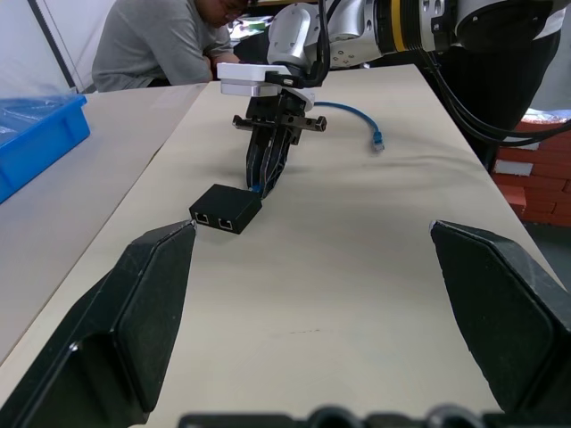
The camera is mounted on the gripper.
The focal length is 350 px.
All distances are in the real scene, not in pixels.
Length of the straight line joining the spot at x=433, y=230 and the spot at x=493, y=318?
roughly 3.3 cm
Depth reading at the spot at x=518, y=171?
roughly 109.8 cm
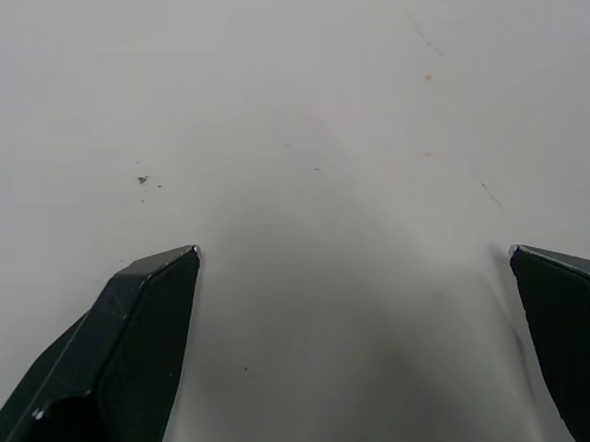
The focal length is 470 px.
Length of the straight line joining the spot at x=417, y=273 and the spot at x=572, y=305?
roughly 3.7 cm
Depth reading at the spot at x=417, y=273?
roughly 10.7 cm
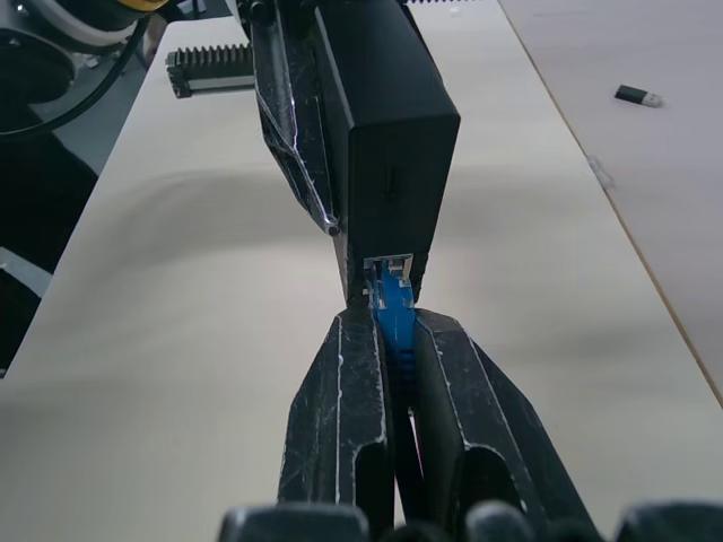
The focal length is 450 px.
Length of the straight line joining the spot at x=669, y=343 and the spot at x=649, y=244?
roughly 6.9 cm
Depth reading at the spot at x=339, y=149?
roughly 8.5 cm
